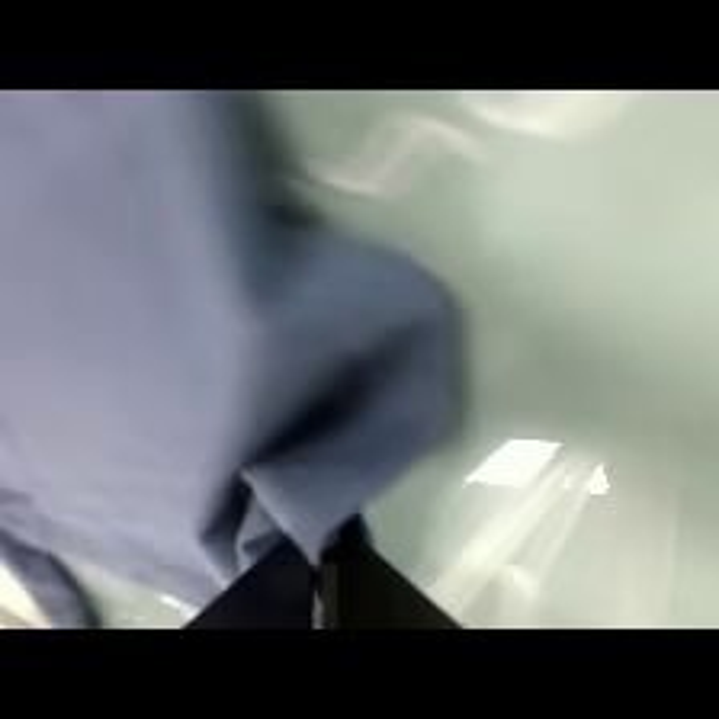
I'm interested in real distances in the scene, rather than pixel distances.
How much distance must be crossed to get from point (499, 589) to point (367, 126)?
0.120 metres

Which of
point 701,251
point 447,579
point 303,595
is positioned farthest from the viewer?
point 447,579

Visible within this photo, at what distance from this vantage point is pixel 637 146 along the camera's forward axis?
4.17 inches

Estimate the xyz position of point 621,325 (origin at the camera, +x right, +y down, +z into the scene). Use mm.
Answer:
(51, -12, 121)

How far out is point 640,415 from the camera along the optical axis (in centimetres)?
13.0

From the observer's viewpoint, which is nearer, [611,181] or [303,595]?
[611,181]

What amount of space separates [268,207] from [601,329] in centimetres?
7.9

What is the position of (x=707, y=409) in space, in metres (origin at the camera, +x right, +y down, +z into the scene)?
(0.064, 0.002, 0.120)

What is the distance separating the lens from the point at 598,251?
117 mm

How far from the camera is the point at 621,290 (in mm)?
118

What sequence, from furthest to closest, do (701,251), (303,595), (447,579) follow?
1. (447,579)
2. (303,595)
3. (701,251)

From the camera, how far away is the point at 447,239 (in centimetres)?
14.0

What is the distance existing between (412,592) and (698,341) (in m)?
0.070

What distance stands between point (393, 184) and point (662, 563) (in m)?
0.093

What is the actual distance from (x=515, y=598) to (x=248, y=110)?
5.28 inches

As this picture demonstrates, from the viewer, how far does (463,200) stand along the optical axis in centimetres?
13.3

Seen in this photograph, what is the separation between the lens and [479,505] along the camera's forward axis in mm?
178

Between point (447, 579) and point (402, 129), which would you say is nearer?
point (402, 129)

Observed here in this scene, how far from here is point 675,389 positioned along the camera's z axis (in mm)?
122

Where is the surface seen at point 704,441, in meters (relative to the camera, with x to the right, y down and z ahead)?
(0.066, 0.007, 0.124)

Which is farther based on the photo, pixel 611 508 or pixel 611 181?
pixel 611 508

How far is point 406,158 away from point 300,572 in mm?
87

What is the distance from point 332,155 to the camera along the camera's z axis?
149 millimetres
